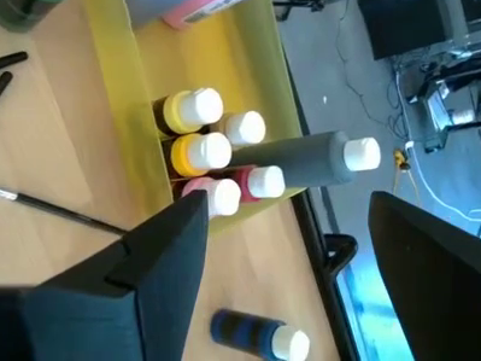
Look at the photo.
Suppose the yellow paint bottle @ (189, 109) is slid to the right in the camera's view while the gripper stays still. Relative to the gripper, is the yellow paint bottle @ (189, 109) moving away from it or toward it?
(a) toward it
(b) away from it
(a)

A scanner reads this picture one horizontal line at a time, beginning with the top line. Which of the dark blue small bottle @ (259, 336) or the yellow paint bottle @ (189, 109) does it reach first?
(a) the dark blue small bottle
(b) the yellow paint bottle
(b)

